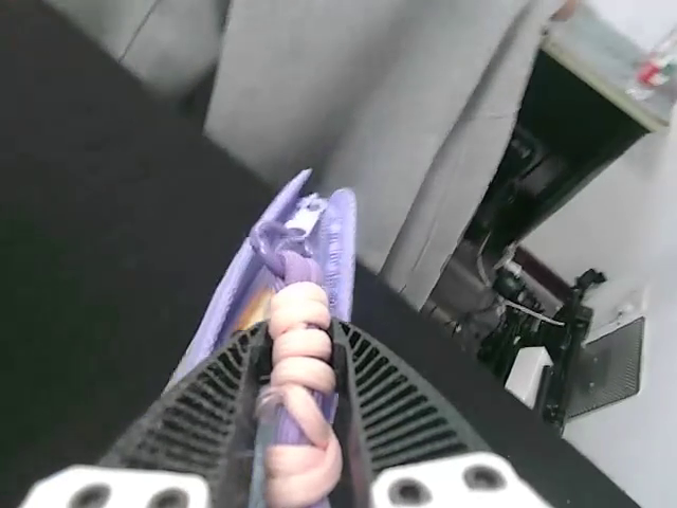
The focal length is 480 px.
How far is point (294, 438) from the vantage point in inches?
4.45

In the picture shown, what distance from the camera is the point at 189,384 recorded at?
104 mm

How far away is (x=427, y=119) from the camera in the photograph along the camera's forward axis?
1.487ft

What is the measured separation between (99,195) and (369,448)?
1.138 ft

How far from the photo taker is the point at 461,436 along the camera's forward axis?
0.089 metres

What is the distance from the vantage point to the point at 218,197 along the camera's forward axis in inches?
16.42

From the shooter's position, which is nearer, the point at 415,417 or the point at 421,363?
the point at 415,417

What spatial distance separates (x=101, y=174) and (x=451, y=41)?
0.308 meters

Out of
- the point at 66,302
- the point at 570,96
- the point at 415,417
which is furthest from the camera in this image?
the point at 570,96

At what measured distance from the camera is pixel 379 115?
1.518 ft

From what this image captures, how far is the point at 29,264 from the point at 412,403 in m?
0.313

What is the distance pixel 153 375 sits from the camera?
0.316 metres

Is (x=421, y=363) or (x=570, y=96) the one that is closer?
(x=421, y=363)

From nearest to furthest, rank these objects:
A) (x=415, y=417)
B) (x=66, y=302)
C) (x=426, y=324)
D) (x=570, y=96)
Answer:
1. (x=415, y=417)
2. (x=66, y=302)
3. (x=426, y=324)
4. (x=570, y=96)

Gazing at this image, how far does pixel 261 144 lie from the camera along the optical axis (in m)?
0.501

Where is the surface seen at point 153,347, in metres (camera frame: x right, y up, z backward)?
(-0.121, -0.066, -0.325)

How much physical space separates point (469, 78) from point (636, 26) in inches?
49.81

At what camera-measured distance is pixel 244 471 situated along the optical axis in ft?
0.311

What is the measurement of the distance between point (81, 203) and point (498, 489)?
1.192 ft

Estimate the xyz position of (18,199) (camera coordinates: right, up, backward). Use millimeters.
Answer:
(-224, 36, -342)

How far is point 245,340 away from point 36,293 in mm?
252

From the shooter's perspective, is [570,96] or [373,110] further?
[570,96]

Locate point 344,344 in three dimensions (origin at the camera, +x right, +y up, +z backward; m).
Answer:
(0.003, -0.024, -0.120)
